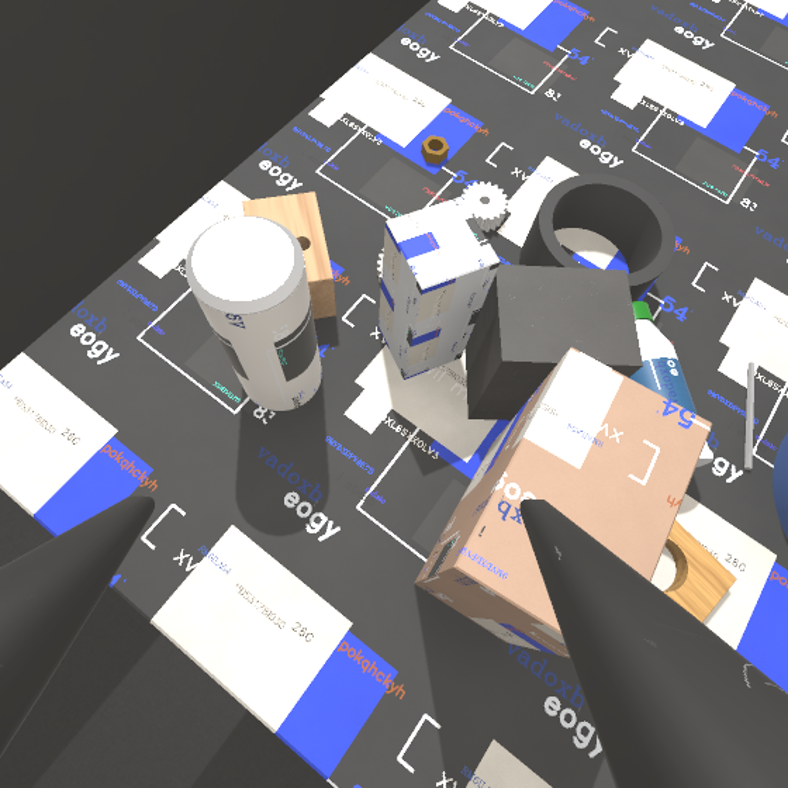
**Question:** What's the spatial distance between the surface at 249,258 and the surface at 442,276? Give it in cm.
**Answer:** ~9.2 cm

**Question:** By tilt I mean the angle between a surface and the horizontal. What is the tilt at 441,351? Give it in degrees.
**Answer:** ~90 degrees

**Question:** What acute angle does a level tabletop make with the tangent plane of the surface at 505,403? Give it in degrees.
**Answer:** ~90 degrees

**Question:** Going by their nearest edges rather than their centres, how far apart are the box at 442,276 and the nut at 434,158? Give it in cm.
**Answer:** ~13.5 cm

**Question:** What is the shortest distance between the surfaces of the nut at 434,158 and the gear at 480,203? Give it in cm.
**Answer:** ~3.9 cm

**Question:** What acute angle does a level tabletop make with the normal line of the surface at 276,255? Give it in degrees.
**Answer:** ~90 degrees

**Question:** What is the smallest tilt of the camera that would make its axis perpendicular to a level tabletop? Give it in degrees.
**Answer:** ~22 degrees

